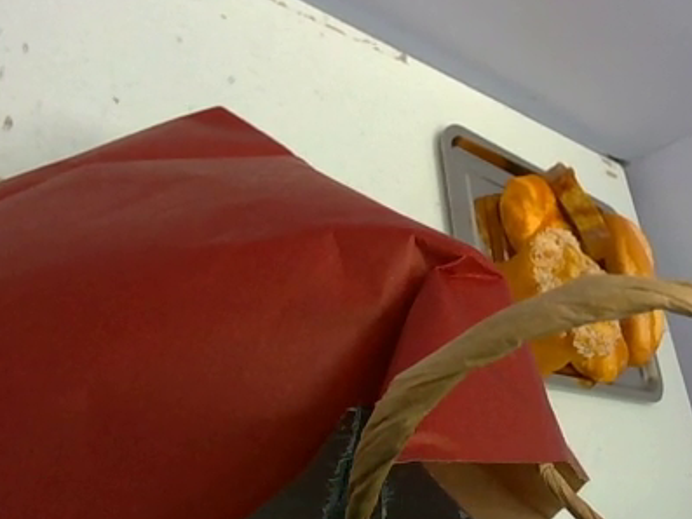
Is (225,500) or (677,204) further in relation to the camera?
(677,204)

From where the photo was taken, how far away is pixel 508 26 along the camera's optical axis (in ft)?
2.328

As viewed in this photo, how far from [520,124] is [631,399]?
34.4 cm

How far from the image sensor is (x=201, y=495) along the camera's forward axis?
0.169 metres

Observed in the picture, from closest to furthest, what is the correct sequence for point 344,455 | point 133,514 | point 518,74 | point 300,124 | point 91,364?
1. point 344,455
2. point 133,514
3. point 91,364
4. point 300,124
5. point 518,74

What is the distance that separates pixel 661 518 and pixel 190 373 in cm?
65.8

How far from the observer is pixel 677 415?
2.575 ft

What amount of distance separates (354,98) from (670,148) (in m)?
0.583

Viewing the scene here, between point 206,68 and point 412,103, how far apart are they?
0.226 meters

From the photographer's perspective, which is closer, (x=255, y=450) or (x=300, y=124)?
(x=255, y=450)

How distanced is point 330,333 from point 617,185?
0.830 m

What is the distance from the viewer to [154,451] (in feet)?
0.579

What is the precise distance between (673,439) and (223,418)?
73.1cm

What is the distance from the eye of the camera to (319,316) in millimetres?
202

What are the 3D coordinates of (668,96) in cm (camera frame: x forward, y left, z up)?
(84.8, -41.6, 21.1)

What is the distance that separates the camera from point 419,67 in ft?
2.299

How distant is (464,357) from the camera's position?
9.6cm

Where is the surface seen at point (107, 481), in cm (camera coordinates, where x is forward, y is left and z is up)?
(17.3, 5.9, -5.6)

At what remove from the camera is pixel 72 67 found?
0.440 metres

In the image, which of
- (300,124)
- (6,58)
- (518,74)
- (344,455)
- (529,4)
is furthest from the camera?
(518,74)

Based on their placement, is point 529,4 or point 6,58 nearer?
point 6,58

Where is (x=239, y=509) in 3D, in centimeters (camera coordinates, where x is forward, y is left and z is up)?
(16.6, 2.6, -6.1)

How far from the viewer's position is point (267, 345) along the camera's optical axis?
19.5cm
